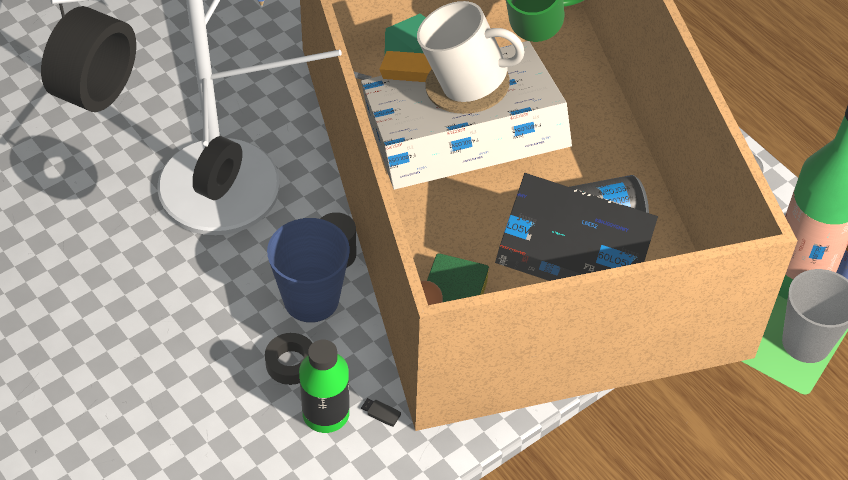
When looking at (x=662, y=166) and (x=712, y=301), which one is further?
(x=662, y=166)

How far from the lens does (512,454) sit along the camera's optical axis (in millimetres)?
1650

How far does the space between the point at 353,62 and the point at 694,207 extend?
0.499 meters

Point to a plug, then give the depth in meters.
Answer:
(381,412), 1.646 meters

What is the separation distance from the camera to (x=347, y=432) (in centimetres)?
163.7

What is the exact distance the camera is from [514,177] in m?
1.860

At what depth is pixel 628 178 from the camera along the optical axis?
178.2cm

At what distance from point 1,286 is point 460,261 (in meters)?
0.535

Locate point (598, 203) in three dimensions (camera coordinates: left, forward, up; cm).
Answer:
(-19.7, 168.7, 4.1)

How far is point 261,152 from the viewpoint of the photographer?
6.107 ft

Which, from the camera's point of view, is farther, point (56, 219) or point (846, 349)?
point (846, 349)

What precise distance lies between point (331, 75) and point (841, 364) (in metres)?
1.413

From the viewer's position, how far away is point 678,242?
1.804 meters

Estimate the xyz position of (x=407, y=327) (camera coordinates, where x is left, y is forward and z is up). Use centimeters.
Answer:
(1.7, 155.6, -9.1)

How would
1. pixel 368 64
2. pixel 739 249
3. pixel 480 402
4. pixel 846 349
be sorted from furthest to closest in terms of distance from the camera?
pixel 846 349
pixel 368 64
pixel 480 402
pixel 739 249

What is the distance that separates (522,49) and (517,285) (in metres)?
0.279

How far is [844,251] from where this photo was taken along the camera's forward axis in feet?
5.593

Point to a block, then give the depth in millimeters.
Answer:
(405,66), 1804 millimeters

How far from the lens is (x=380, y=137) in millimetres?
1731
